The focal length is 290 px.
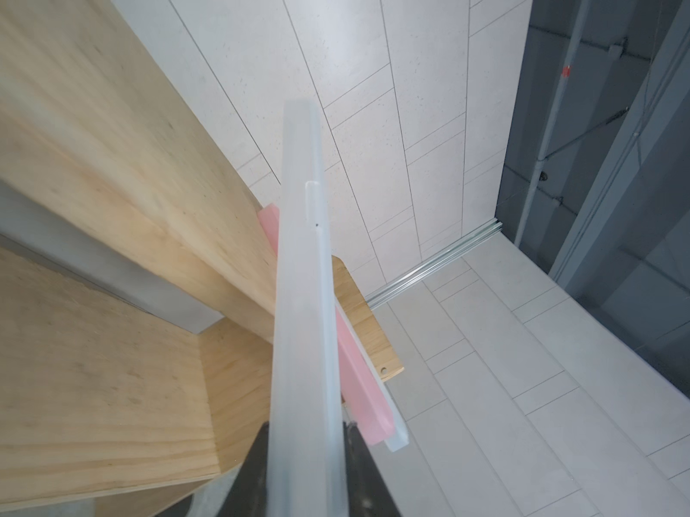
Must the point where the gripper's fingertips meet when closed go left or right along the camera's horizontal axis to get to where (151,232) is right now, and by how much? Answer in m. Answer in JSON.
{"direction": "left", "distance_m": 0.051}

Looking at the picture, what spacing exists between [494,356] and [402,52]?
0.679 meters

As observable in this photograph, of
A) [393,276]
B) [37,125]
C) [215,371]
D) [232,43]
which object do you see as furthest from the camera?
[393,276]

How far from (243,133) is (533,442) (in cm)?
83.0

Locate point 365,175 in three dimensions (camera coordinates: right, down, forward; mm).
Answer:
(36, -153, 593)

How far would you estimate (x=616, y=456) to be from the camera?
630 mm

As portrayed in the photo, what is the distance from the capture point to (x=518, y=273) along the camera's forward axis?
86.4 cm

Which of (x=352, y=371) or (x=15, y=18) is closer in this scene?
(x=15, y=18)

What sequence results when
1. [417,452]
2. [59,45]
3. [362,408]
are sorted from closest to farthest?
1. [59,45]
2. [362,408]
3. [417,452]

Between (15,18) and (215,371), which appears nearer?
(15,18)

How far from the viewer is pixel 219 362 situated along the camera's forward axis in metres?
0.408

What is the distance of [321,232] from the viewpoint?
10.9 centimetres

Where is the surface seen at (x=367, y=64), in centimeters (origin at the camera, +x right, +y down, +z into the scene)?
(3.0, -27.3, 45.5)

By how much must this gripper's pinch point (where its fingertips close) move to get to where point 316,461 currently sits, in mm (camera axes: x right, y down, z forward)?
(4, -7, -22)

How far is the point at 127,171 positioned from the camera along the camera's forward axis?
8.6 cm

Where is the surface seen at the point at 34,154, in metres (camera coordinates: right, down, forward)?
(-0.071, -0.023, 0.059)

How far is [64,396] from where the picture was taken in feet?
0.737

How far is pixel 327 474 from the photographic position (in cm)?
6.9

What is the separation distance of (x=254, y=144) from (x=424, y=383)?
0.685 m

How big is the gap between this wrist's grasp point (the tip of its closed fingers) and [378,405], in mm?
142

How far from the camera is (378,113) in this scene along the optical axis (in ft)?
1.692

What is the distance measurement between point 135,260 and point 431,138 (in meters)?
0.609

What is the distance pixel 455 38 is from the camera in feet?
1.612

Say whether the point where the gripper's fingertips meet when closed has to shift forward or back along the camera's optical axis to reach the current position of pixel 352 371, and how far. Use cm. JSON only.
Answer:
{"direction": "forward", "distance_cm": 13.4}

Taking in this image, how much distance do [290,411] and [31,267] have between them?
1.133 ft

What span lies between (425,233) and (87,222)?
0.802m

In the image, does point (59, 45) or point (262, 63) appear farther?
point (262, 63)
